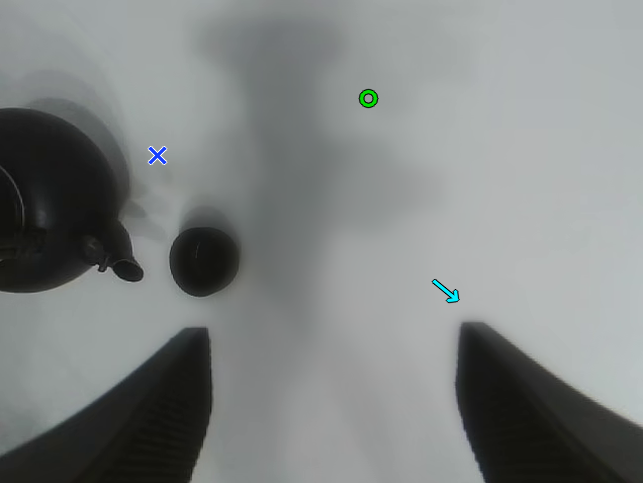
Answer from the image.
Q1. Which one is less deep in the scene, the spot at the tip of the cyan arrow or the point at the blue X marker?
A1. The spot at the tip of the cyan arrow

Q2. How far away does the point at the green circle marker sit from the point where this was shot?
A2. About 354 millimetres

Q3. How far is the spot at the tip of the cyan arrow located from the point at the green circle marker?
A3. About 126 millimetres

